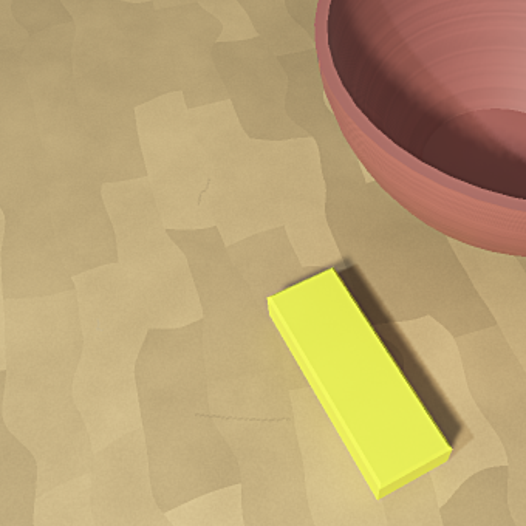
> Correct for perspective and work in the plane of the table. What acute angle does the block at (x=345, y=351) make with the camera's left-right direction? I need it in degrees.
64 deg
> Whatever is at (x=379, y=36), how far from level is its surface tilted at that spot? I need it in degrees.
61 deg
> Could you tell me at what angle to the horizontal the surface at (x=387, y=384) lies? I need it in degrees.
0 deg
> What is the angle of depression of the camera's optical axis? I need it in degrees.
57 deg
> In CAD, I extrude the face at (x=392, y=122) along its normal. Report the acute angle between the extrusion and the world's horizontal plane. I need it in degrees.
39 deg
